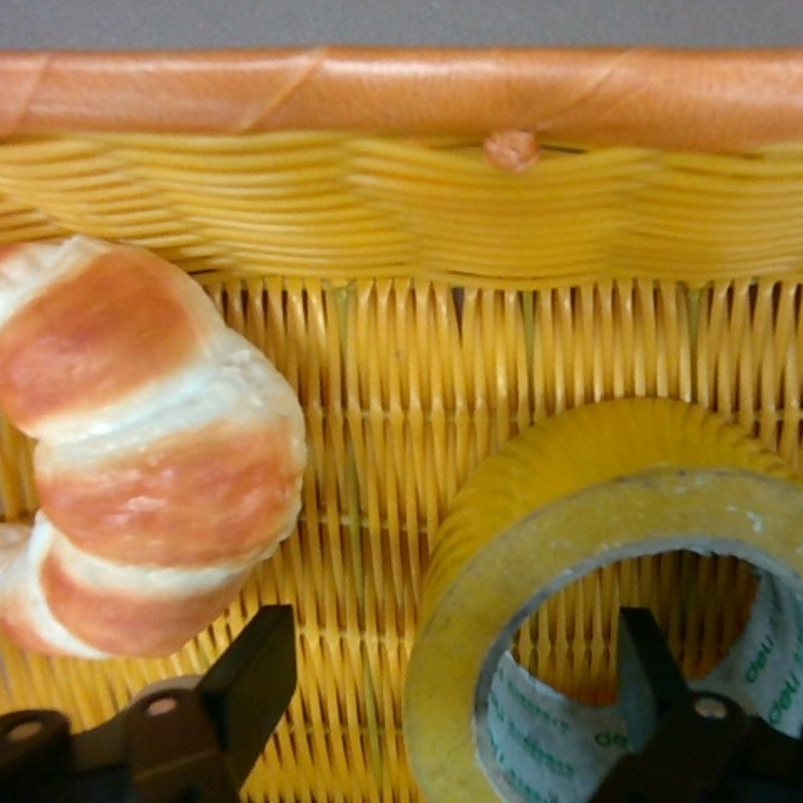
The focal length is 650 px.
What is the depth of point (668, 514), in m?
0.12
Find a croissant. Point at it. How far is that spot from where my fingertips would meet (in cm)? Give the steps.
Where the fingertips would meet: pixel (454, 653), depth ≈ 16.4 cm
Croissant: pixel (131, 445), depth ≈ 12.3 cm
Forward = object depth − fingertip depth = 12.3 − 16.4 = -4.1 cm
Right of the fingertips ≈ -5.9 cm
Down from the fingertips ≈ -5.5 cm
Distance = √(forward² + right² + down²) = √((-4.1)² + (-5.9)² + (-5.5)²) = 9.0 cm
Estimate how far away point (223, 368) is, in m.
0.13
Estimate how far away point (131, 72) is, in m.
0.10
